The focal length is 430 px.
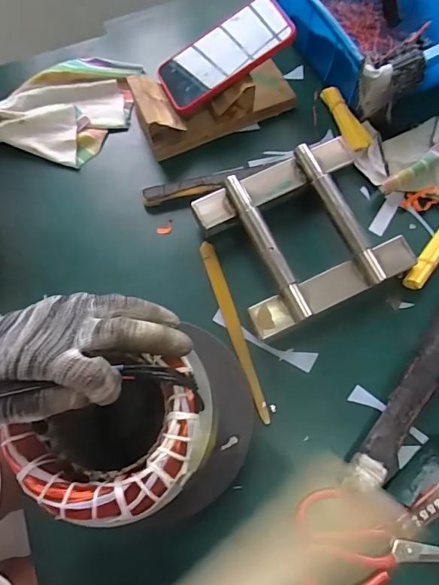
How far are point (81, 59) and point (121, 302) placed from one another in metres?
0.481

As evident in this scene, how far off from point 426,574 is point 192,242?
413 mm

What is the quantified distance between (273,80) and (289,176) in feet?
0.546

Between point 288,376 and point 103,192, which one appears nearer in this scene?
point 288,376

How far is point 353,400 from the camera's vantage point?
448 mm

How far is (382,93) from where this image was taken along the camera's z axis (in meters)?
0.516

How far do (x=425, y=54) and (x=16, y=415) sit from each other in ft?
1.848

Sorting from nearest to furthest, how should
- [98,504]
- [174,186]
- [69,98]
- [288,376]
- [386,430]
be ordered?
1. [98,504]
2. [386,430]
3. [288,376]
4. [174,186]
5. [69,98]

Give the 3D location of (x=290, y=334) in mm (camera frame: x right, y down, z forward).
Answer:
(78, 47, 468)

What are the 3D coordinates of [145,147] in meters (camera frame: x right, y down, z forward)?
(-0.100, -0.196, 0.574)

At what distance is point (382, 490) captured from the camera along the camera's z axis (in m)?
0.413

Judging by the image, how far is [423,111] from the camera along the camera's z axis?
1.912 ft

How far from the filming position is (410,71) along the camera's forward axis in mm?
497

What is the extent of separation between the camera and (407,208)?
527 mm

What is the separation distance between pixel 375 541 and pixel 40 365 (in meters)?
0.343

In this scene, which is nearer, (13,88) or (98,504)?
(98,504)

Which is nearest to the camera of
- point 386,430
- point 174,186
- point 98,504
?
point 98,504

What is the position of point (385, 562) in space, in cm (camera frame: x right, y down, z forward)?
(15.2, 24.7, 39.0)

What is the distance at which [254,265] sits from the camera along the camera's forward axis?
527mm

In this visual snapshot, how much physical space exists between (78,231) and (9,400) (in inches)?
12.31

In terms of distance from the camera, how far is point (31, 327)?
0.279 meters

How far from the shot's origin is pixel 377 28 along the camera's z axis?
0.608m

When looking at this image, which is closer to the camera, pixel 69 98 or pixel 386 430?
pixel 386 430
